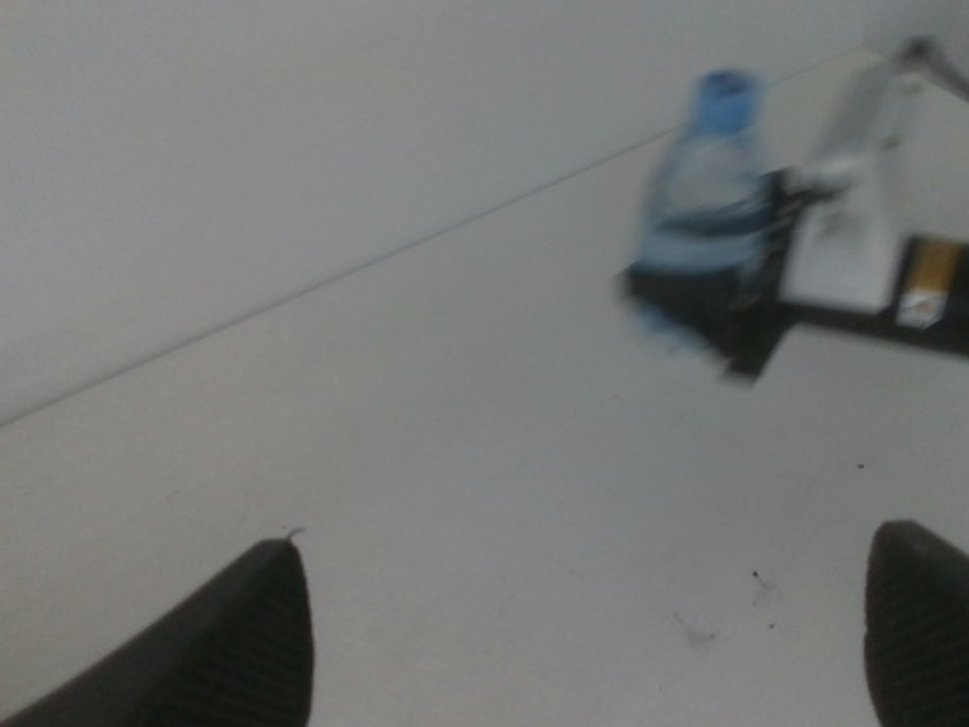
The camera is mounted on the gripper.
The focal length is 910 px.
If I wanted my jaws lined up with the bottle @ (697, 192), how far would I slide sideways?
Something like 6.1 centimetres right.

how far forward along the gripper's pointing direction is the bottle @ (697, 192) relative to the finger tips
Roughly 32.2 centimetres.

